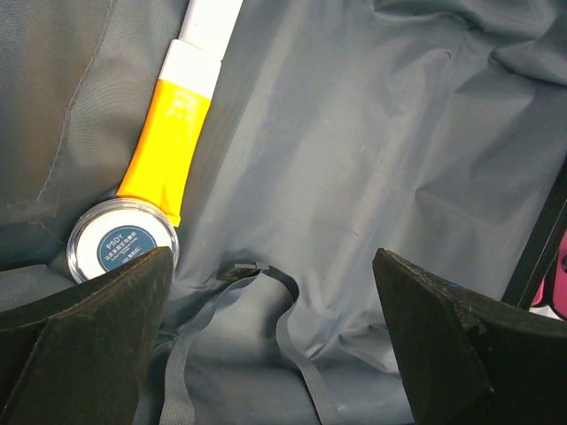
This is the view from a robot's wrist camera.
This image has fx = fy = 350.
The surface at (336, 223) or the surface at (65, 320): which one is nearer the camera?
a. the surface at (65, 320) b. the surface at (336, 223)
a

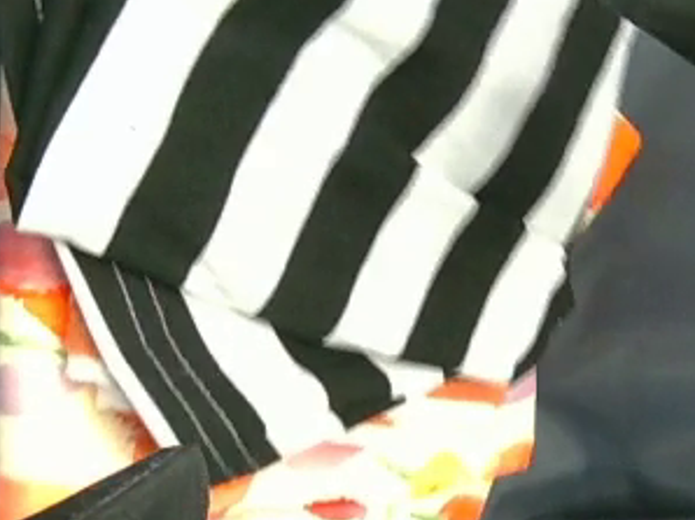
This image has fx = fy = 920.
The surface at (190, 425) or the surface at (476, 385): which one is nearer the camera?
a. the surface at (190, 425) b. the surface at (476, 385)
a

